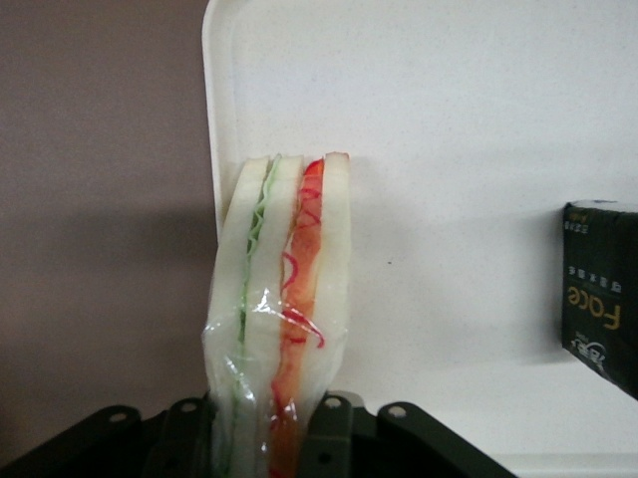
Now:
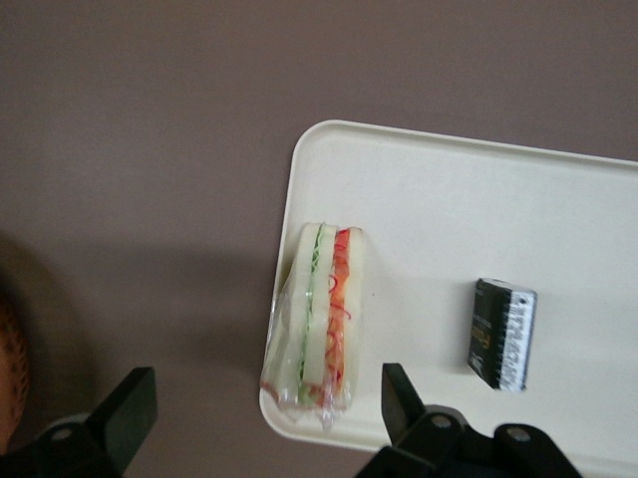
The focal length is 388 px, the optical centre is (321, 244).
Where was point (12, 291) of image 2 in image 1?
out of view
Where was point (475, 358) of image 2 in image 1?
[585, 345]
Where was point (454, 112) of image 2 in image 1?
out of view
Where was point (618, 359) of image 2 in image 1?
out of view
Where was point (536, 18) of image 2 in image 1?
out of view
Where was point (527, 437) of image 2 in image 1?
on the gripper
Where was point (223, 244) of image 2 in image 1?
[127, 224]
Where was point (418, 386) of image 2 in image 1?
[484, 393]
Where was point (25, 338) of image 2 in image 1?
out of view
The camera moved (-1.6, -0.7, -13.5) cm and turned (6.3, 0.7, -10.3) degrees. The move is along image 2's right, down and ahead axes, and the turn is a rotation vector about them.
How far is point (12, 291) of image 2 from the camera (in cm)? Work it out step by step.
Match in image 1: out of view, so can't triangulate
Depth ≈ 33.8 cm
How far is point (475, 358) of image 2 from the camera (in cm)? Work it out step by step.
Match in image 1: (585, 345)
Lens distortion: small
Without the rotation = (585, 345) rotated by (-6.3, -0.7, 10.3) degrees = (562, 438)
Shift in x = 562 - 475 = 87 px
Pixels from centre = 562 - 321 = 241 px
Depth = (focal length × move right - pixels from centre × move ahead) / shift = (388 × (-1.6) - 241 × (-13.5)) / 87 = (-620.8 - (-3253.5)) / 87 = 2632.7 / 87 = 30.3 cm
